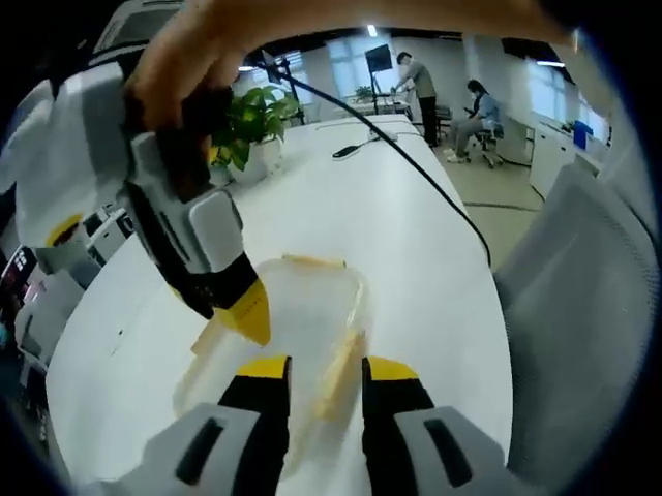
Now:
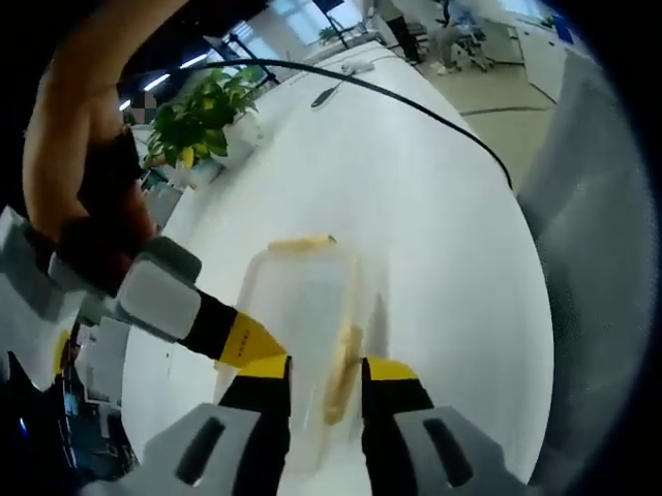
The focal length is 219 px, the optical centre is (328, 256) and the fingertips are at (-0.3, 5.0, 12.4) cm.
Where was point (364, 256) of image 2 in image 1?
[370, 284]
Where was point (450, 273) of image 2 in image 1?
[429, 321]
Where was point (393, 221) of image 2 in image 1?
[388, 270]
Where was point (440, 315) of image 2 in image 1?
[417, 353]
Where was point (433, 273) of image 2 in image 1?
[416, 318]
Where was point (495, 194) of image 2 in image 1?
[476, 268]
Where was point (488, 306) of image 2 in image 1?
[458, 353]
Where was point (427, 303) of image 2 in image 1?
[407, 341]
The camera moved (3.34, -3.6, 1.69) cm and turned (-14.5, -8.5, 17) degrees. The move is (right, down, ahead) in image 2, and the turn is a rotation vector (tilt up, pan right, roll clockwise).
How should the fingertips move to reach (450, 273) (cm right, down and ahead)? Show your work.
Same point in image 1: (429, 321)
Lens distortion: large, but it mostly cancels out here
Without the rotation = (429, 321) rotated by (14.5, 8.5, -17) degrees = (476, 229)
Parallax in y = 229 - 273 = -44 px
Pixels from centre = 229 - 256 = -27 px
Depth = (focal length · move down - pixels from centre · move ahead) / parallax = (219 · (-3.6) - (-27) · 1.69) / (-44) = (-788.4 - (-45.63)) / (-44) = -742.77 / (-44) = 16.9 cm
Right of the camera ≈ 10.7 cm
Down from the camera ≈ 1.5 cm
Offset = (right, down, depth) - fingertips = (10.7, 1.5, 16.9) - (-0.3, 5.0, 12.4) = (11.0, -3.5, 4.5) cm
Would the fingertips close on that exact spot? no
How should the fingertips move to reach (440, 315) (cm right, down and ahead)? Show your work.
Same point in image 1: (417, 353)
Lens distortion: large, but it mostly cancels out here
Without the rotation = (417, 353) rotated by (14.5, 8.5, -17) degrees = (468, 263)
Parallax in y = 263 - 315 = -52 px
Pixels from centre = 263 - 256 = 7 px
Depth = (focal length · move down - pixels from centre · move ahead) / parallax = (219 · (-3.6) - 7 · 1.69) / (-52) = (-788.4 - 11.83) / (-52) = -800.23 / (-52) = 15.4 cm
Right of the camera ≈ 9.0 cm
Down from the camera ≈ 4.7 cm
Offset = (right, down, depth) - fingertips = (9.0, 4.7, 15.4) - (-0.3, 5.0, 12.4) = (9.3, -0.3, 3.0) cm
Would the fingertips close on that exact spot? no
